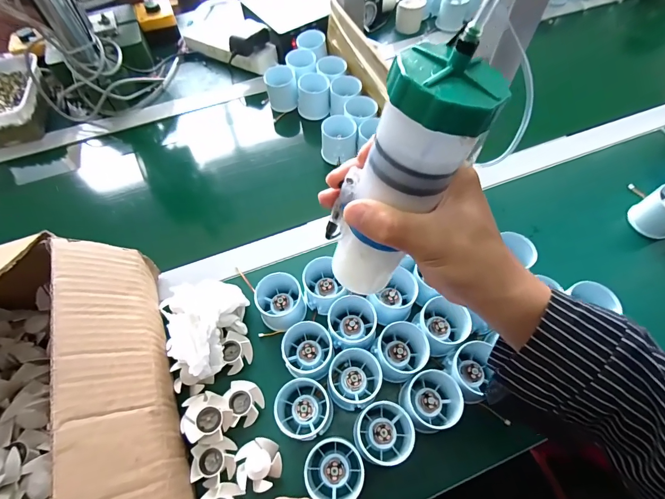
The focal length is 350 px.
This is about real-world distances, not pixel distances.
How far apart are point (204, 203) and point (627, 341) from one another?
864mm

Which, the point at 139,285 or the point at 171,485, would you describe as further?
the point at 139,285

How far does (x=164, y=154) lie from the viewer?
77.8 cm

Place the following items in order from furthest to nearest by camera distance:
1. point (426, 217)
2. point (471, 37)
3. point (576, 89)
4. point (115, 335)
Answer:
point (576, 89) > point (115, 335) > point (426, 217) > point (471, 37)

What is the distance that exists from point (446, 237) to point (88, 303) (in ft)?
1.06

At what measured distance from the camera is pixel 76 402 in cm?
27.5

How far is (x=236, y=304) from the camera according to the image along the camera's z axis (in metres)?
0.40

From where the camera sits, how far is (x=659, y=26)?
33.52 inches

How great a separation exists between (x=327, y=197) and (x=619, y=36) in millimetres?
1108

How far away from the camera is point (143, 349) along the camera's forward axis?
13.36 inches

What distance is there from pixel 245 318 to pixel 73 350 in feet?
0.55

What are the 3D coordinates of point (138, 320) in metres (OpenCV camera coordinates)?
(-0.198, 0.073, 0.355)

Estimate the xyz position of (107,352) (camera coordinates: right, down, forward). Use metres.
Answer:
(-0.201, 0.092, 0.312)

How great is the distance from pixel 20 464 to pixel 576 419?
1.488 feet

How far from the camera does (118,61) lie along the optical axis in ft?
1.97

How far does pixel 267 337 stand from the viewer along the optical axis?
41.2 centimetres

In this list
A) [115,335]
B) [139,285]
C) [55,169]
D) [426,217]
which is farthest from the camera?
[55,169]

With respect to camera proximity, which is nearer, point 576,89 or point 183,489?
point 183,489

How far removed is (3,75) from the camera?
2.069 feet

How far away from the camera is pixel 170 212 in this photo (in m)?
0.89

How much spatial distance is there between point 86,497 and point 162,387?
101 mm

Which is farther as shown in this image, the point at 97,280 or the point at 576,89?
the point at 576,89

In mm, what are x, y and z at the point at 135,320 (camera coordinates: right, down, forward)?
(-200, 72, 353)
